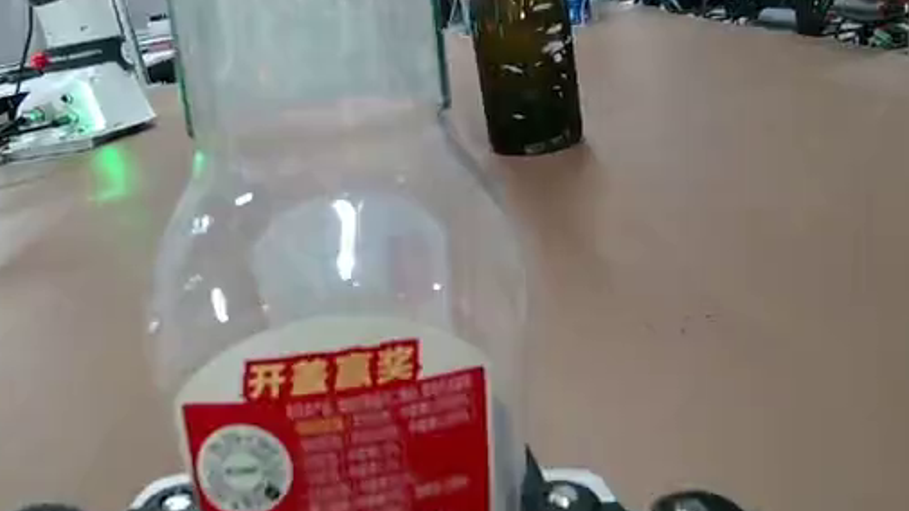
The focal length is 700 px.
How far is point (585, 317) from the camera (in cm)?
33.9
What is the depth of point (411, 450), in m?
0.091
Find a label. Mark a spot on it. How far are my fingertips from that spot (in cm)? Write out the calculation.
Where the fingertips would meet: pixel (387, 425), depth ≈ 15.6 cm
Label: pixel (341, 456), depth ≈ 8.9 cm
Forward = object depth - fingertip depth = 8.9 - 15.6 = -6.7 cm
Right of the fingertips ≈ -0.2 cm
Down from the fingertips ≈ -1.9 cm
Straight-line distance = √(forward² + right² + down²) = √((-6.7)² + (-0.2)² + (-1.9)²) = 7.0 cm
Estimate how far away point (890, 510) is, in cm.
20.6
